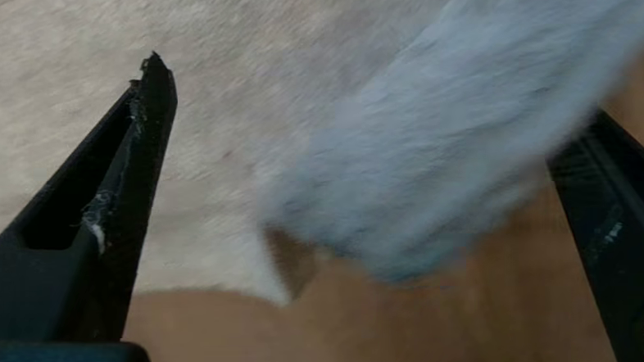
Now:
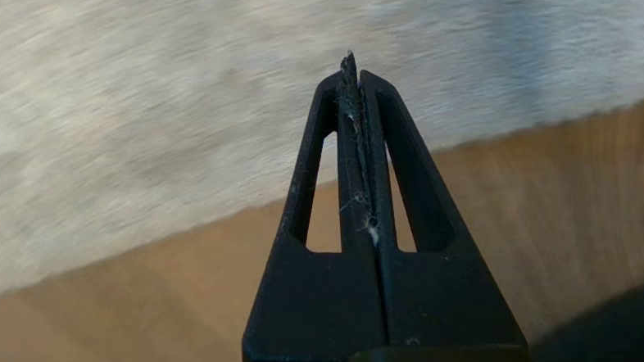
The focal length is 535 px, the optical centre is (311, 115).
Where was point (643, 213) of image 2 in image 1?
[585, 322]
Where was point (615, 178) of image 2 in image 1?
[561, 288]
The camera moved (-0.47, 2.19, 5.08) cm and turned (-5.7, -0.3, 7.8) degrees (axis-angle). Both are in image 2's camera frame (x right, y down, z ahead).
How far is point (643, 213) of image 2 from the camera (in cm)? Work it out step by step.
Same point in image 1: (585, 322)
Lens distortion: small
Without the rotation = (585, 322) rotated by (5.7, 0.3, -7.8) degrees = (602, 226)
Disparity in x = 602 - 643 = -41 px
Pixels from centre = 602 - 311 = 291 px
Depth = (focal length * move right - pixels from centre * move ahead) / disparity = (535 * (-0.47) - 291 * 5.08) / (-41) = (-251.45 - 1478.28) / (-41) = -1729.73 / (-41) = 42.2 cm
